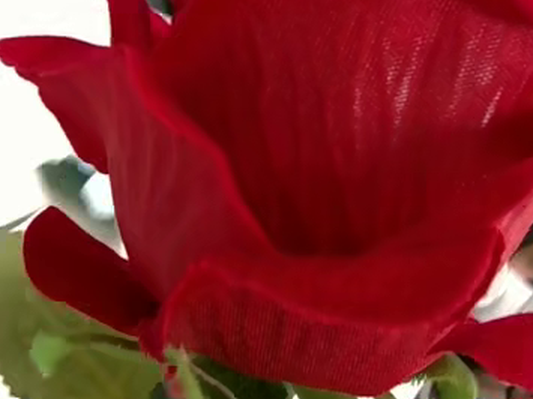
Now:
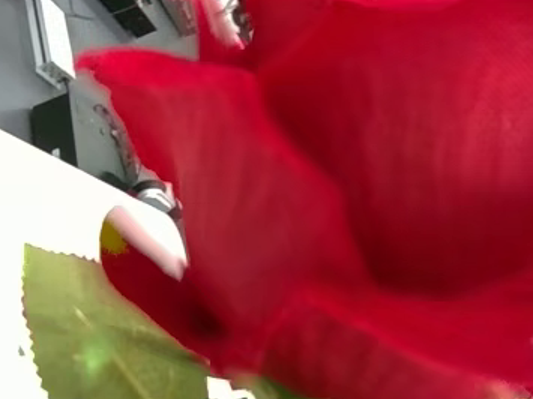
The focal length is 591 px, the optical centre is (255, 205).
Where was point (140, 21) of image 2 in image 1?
out of view
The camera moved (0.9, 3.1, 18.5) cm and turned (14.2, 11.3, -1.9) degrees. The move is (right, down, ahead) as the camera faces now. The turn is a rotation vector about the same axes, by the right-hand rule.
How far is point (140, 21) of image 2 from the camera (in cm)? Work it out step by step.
Same point in image 1: out of view, so can't triangulate
Depth ≈ 386.8 cm
